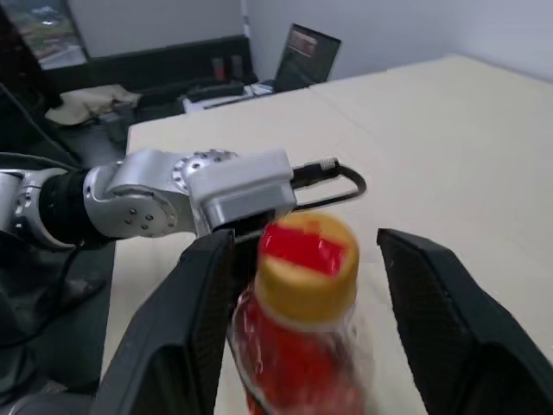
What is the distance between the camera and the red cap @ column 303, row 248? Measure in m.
Roughly 0.093 metres from the viewpoint.
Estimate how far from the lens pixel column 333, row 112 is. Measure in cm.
About 58.0 centimetres from the camera.
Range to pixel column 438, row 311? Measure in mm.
Somewhere near 68 millimetres.
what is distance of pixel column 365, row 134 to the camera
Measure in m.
About 0.505 metres.
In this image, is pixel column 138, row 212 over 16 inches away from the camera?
no
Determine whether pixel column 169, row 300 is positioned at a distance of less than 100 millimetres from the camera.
yes
